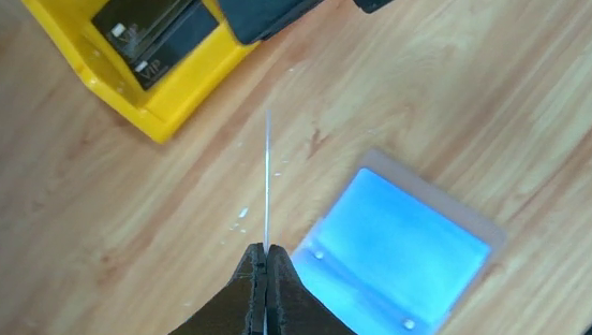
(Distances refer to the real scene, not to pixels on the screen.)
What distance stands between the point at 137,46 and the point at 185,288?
21.2 cm

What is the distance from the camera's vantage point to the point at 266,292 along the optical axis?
101 mm

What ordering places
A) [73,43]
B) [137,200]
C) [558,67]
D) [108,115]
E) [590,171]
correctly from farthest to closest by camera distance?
[108,115]
[137,200]
[73,43]
[558,67]
[590,171]

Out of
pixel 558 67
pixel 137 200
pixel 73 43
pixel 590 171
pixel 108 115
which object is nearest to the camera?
pixel 590 171

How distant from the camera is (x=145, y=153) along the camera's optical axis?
1.252 ft

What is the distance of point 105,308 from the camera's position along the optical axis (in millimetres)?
354

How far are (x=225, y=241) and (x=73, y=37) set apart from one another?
197mm

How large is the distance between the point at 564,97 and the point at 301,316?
0.925ft

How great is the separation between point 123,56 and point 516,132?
12.50 inches

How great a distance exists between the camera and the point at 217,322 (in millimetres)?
82

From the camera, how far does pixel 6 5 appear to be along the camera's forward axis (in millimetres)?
440

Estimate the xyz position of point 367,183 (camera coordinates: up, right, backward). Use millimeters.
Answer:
(-11, 47, -315)

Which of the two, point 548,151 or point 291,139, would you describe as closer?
point 548,151

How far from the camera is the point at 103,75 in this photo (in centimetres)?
33.6

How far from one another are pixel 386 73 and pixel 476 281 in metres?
0.154

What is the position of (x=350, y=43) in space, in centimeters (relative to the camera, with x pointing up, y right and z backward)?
(9.1, 4.0, -35.4)

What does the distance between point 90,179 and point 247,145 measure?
0.146 meters

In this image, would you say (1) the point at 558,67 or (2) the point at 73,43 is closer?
(1) the point at 558,67

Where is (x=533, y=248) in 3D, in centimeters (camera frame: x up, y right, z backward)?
(-4.9, 14.3, -28.4)

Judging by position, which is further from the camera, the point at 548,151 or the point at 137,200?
the point at 137,200

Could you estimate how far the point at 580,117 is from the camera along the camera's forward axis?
11.67 inches

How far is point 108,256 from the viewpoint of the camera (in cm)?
36.6

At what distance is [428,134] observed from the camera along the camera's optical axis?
0.320m
